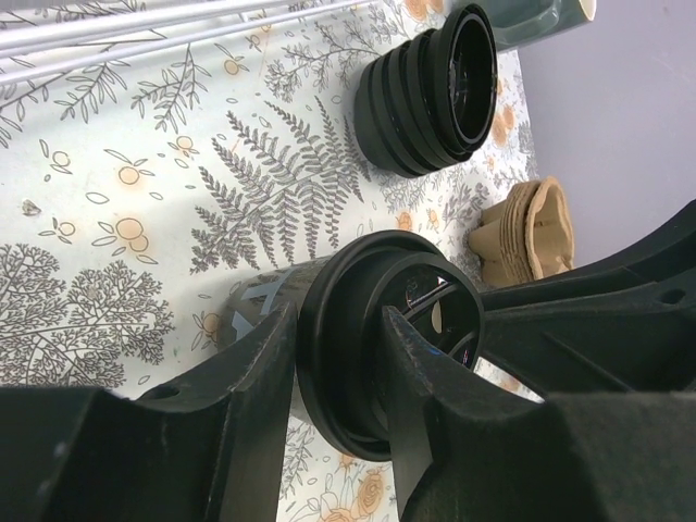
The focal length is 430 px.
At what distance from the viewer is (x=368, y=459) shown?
14.9 centimetres

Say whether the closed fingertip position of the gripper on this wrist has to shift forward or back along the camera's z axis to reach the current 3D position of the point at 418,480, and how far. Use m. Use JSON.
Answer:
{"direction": "back", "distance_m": 0.071}

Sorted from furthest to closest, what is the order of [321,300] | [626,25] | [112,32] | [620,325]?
[626,25]
[112,32]
[620,325]
[321,300]

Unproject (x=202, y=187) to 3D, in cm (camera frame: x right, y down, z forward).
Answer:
(-6.9, -3.9, 21.7)

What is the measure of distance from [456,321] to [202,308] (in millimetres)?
122

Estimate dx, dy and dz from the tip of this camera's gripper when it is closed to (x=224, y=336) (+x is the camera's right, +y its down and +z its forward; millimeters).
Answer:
(-58, 19, 70)

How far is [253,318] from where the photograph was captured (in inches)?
8.00

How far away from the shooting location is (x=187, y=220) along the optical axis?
209 millimetres

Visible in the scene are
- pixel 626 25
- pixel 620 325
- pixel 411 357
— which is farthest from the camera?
pixel 626 25

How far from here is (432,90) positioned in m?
0.26

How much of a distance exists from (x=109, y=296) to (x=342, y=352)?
0.11 m

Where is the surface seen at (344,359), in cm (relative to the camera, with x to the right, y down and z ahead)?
(0.2, 3.1, 14.0)

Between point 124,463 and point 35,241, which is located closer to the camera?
point 124,463

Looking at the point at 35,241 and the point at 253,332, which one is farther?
the point at 35,241

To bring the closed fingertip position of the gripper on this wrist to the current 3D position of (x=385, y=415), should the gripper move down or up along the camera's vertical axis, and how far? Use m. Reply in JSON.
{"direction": "down", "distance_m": 0.032}

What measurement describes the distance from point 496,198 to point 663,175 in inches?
9.53

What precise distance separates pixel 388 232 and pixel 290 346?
0.208ft

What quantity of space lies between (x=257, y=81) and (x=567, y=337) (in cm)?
20.9

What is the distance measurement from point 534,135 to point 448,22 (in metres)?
0.42

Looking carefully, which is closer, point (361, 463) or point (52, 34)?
point (52, 34)

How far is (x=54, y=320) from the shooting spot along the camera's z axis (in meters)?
0.17

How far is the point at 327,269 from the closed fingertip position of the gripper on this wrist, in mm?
18

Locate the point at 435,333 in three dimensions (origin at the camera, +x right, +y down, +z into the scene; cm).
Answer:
(4.0, 2.9, 17.9)

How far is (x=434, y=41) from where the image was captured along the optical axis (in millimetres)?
253

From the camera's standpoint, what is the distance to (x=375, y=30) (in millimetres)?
332

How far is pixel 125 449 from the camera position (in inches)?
1.61

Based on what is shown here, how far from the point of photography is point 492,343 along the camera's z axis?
0.609ft
